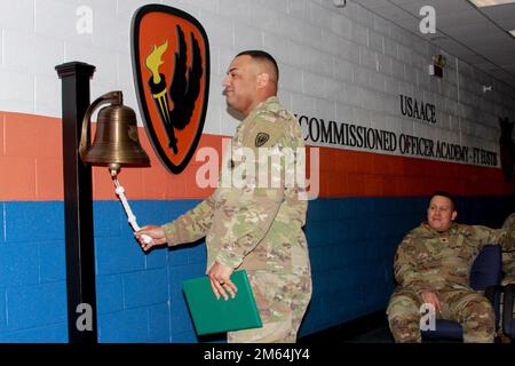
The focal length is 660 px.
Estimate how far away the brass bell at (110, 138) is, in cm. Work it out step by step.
Endpoints: (114, 90), (114, 175)
Real size ~ 34.9 cm
Size in the image = 175 - 90 = 85 px
Distance from the camera = focal length * real size / size in the image = 660 * 34.9 / 85 = 271.0 cm
